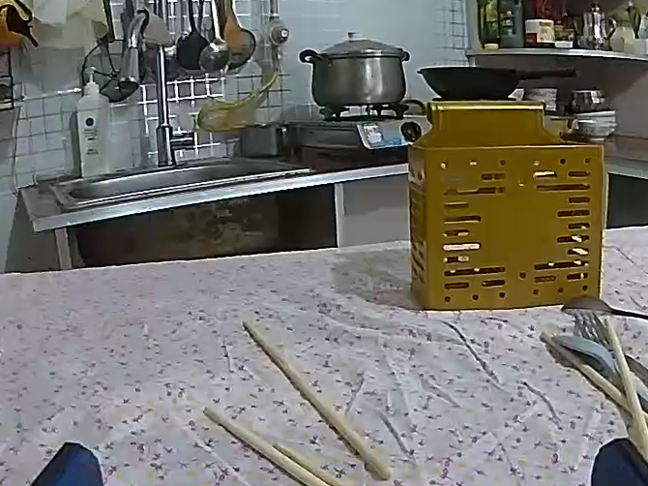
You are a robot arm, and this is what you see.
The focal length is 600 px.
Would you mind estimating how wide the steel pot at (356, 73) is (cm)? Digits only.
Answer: 23.4
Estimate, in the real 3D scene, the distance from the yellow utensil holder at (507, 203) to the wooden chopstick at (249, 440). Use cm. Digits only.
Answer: 27.3
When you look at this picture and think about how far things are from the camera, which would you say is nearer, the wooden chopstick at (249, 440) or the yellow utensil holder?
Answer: wooden chopstick
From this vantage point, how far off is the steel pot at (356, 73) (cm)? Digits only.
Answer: 145.3
